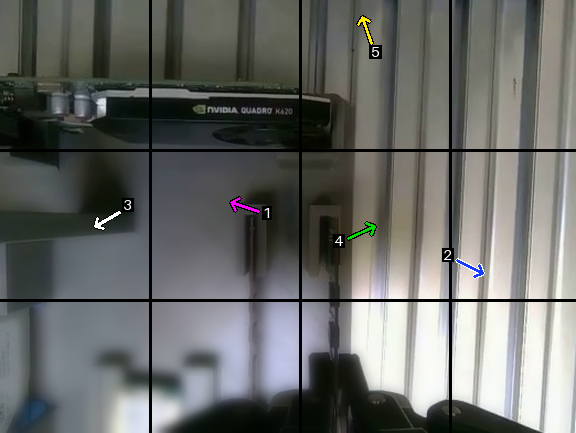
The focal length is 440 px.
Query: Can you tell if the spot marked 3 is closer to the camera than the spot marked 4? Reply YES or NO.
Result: YES
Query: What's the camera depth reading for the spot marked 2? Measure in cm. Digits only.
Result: 23.9
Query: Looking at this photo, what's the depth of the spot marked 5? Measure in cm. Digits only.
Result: 23.8
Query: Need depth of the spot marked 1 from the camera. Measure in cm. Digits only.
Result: 23.3
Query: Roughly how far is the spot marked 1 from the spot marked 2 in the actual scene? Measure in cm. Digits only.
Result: 14.5
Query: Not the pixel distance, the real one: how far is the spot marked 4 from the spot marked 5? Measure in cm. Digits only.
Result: 11.4
